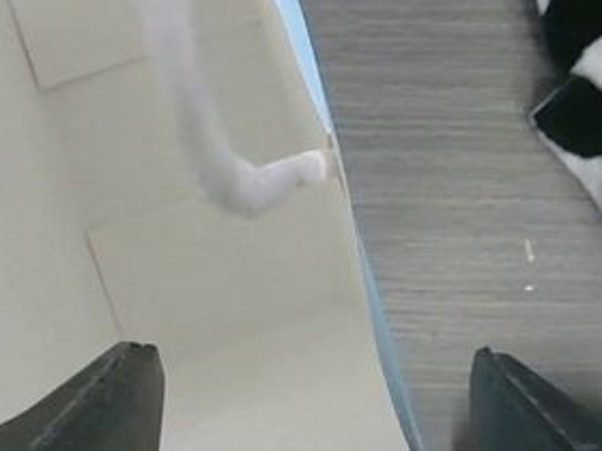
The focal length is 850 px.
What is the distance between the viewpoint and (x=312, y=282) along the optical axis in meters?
0.397

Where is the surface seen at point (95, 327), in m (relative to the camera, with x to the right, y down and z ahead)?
(-0.090, 0.045, 0.374)

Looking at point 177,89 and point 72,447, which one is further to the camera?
point 177,89

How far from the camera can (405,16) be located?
0.392 m

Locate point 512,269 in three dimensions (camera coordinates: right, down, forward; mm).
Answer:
(100, 21, 395)

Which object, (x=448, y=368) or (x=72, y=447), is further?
(x=448, y=368)

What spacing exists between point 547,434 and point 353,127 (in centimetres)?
30.2

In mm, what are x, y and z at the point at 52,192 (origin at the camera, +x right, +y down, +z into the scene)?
(-109, -14, 377)

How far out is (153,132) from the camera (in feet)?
1.300

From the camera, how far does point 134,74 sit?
0.396 meters

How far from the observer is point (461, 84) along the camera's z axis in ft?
1.289

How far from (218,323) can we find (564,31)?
0.204 meters

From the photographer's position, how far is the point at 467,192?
39.4cm

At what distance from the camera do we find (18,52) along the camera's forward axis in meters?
0.390

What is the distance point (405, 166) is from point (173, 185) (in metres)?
0.108

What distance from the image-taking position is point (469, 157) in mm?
394

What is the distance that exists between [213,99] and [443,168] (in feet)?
0.366

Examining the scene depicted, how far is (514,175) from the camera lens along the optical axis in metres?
0.394

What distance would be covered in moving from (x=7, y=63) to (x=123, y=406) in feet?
0.929

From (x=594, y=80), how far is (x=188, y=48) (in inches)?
7.16

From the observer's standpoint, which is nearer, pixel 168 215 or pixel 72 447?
pixel 72 447
